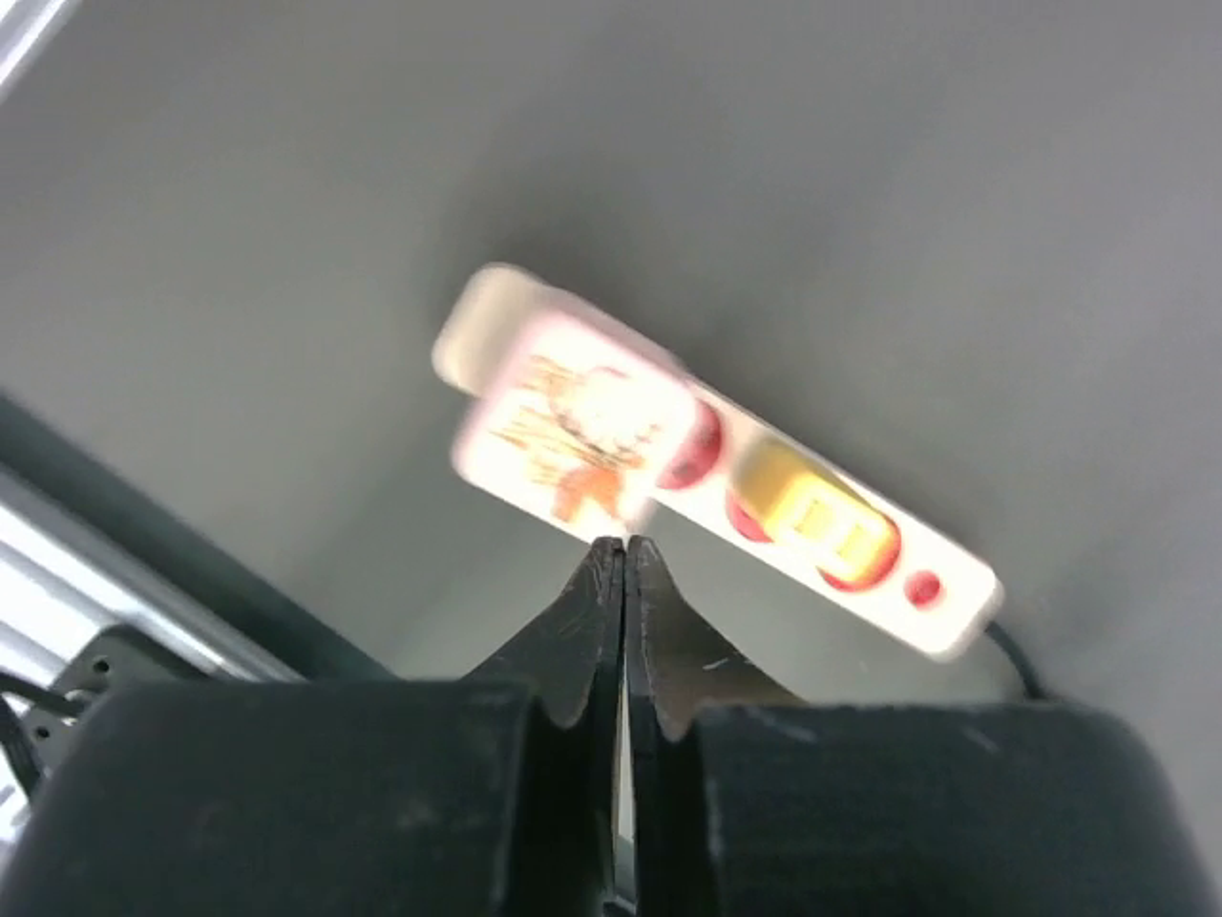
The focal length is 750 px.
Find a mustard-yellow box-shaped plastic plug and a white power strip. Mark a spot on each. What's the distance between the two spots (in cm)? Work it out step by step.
Mustard-yellow box-shaped plastic plug: pixel (795, 497), depth: about 25.2 cm
White power strip: pixel (936, 597), depth: about 31.8 cm
Gap across the image: about 8.9 cm
Depth gap = 31.8 - 25.2 = 6.6 cm
Straight-line distance = sqrt(gap across the image^2 + depth gap^2) = sqrt(8.9^2 + 6.6^2) = 11.1 cm
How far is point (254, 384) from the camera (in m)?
0.290
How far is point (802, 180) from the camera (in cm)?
29.0
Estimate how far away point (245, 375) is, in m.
0.288
